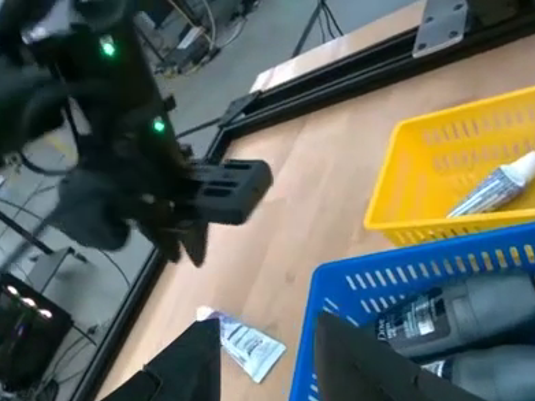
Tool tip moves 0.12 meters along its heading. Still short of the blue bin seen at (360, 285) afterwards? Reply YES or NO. YES.
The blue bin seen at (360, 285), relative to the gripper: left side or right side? The answer is right.
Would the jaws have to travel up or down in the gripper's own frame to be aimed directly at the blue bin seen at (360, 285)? The gripper should go down.
